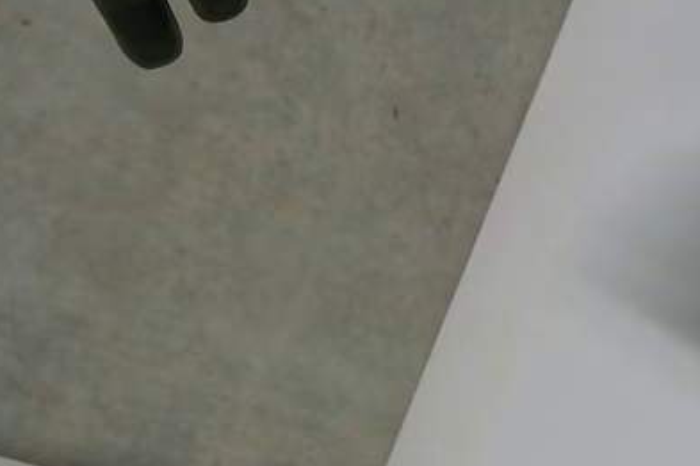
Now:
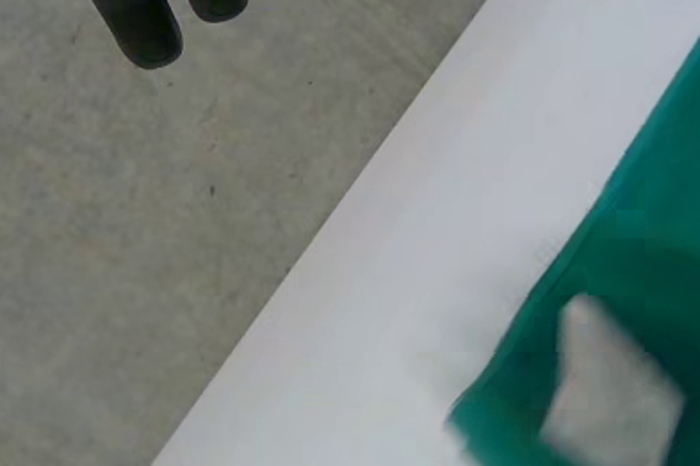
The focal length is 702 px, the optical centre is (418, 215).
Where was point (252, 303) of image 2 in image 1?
[467, 225]
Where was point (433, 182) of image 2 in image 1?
[673, 23]
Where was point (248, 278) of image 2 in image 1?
[457, 199]
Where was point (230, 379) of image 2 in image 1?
[470, 311]
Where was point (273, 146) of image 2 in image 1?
[448, 48]
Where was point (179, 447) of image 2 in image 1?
[434, 391]
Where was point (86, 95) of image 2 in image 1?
[243, 45]
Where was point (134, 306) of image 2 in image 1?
[349, 256]
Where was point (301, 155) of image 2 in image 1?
[482, 50]
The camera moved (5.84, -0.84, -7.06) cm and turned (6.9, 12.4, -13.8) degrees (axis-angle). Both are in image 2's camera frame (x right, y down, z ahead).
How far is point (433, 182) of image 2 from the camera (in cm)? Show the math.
Same point in image 1: (673, 23)
Lens distortion: small
Corrected for the turn = (673, 23) rotated by (-6.9, -12.4, 13.8) degrees = (534, 162)
Disparity in x = 534 - 433 = 101 px
Pixels from centre = 534 - 418 = 116 px
Depth = (focal length × move right - pixels from centre × move ahead) / disparity = (702 × 5.84 - 116 × (-7.06)) / 101 = (4099.68 - (-818.96)) / 101 = 4918.64 / 101 = 48.7 cm
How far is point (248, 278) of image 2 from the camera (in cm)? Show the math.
Same point in image 1: (457, 199)
Lens distortion: small
Corrected for the turn = (457, 199) rotated by (-6.9, -12.4, 13.8) degrees = (298, 275)
Disparity in x = 298 - 248 = 50 px
Pixels from centre = 298 - 418 = -120 px
Depth = (focal length × move right - pixels from centre × move ahead) / disparity = (702 × 5.84 - (-120) × (-7.06)) / 50 = (4099.68 - 847.2) / 50 = 3252.48 / 50 = 65.0 cm
